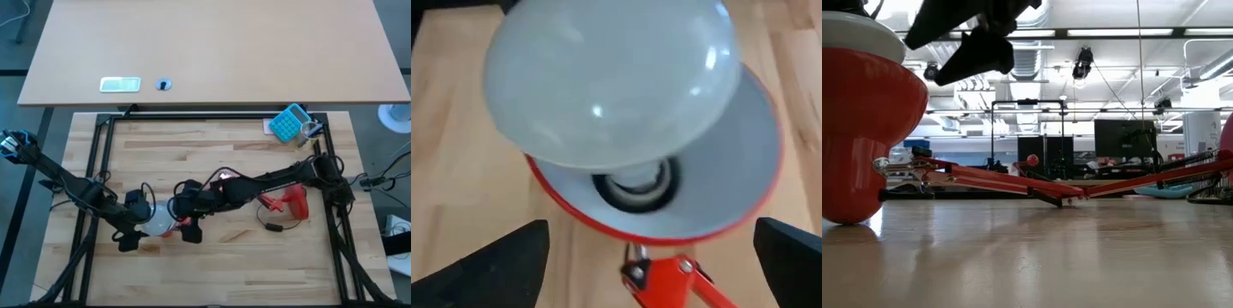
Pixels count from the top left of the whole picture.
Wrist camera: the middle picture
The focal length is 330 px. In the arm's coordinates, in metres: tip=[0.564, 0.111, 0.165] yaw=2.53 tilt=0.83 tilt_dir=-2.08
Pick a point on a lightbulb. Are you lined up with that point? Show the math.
Lightbulb: pixel (610, 82)
Going straight down, the gripper lands at: (665, 279)
Offset right in the picture: about -0.015 m
Offset up in the picture: about 0.044 m
Picture right, in the arm's axes = (cos(yaw), sin(yaw)) = (cos(2.53), sin(2.53)) = (-0.819, 0.574)
Picture up, in the arm's axes = (-sin(yaw), cos(yaw)) = (-0.574, -0.819)
Move = offset right * picture right + offset up * picture up = -0.015 * (-0.819, 0.574) + 0.044 * (-0.574, -0.819) = (-0.013, -0.045) m
Target = tip + move = (0.564, 0.111) + (-0.013, -0.045) = (0.551, 0.066) m
Length of the move = sqrt((-0.013)^2 + (-0.045)^2) = 0.047 m
Lined up (within 0.02 m)? 0.047 >= 0.02, so no
